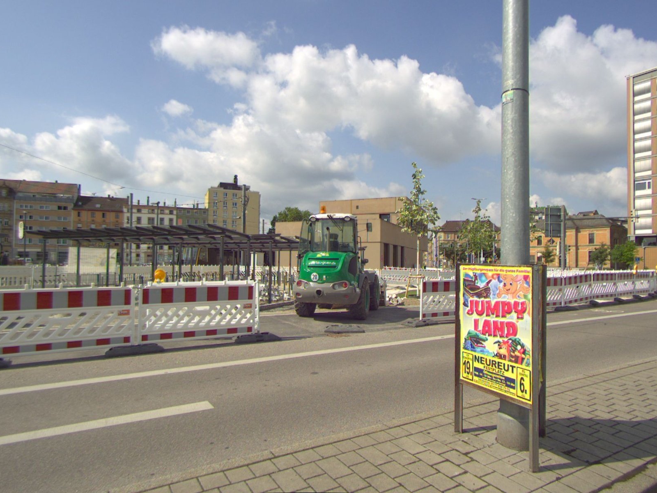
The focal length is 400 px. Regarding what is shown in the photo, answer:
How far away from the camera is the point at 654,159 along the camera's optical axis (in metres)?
79.7

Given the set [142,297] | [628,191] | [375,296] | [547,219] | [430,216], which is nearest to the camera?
[142,297]

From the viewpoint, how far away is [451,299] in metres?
3.12

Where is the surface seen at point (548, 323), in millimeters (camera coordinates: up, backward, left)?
(-1736, -9750, -5167)

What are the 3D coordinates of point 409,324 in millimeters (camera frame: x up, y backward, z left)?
(-1780, -9692, -1906)

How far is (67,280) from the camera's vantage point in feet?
58.6

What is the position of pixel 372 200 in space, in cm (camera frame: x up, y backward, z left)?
(441, -4034, -433)

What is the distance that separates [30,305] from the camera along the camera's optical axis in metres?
5.80

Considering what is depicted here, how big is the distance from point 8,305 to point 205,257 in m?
26.7

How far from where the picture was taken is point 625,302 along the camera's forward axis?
48.7 ft

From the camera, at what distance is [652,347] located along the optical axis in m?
6.86

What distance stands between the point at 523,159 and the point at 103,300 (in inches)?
244

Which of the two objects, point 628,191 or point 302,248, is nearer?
point 302,248

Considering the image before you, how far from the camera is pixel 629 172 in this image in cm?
8288

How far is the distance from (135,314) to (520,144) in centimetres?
1130

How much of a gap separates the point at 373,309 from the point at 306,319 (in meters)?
2.84

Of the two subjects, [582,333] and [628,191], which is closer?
[582,333]

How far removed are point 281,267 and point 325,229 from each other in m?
19.6

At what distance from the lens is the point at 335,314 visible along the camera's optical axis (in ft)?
33.0

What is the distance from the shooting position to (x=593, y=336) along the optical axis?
7887 millimetres

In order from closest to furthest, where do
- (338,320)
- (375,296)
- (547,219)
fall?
(338,320) → (375,296) → (547,219)

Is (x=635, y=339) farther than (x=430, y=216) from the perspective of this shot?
No

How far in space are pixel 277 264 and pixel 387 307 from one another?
18093 mm
